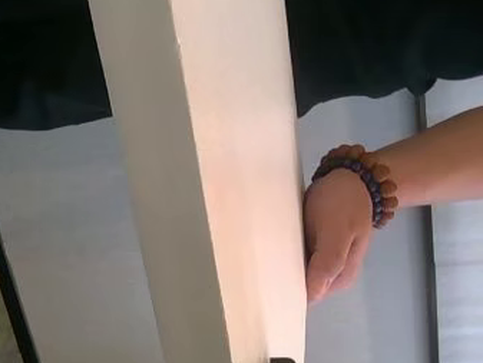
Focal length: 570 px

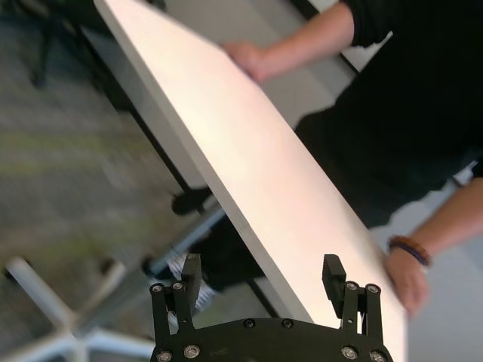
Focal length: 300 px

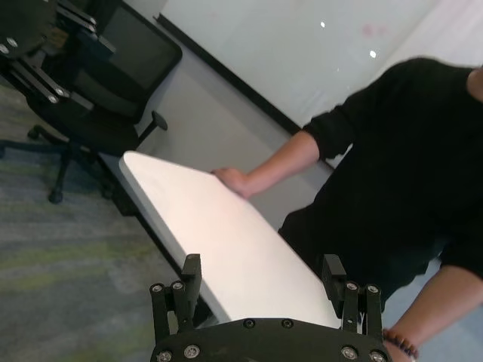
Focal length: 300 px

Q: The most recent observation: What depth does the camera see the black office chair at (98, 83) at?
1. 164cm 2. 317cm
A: 1
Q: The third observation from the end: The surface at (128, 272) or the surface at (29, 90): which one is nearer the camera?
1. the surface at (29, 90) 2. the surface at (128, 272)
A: 1
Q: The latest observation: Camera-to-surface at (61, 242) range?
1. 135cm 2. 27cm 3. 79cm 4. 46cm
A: 1
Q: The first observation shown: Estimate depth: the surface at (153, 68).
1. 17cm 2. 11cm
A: 2
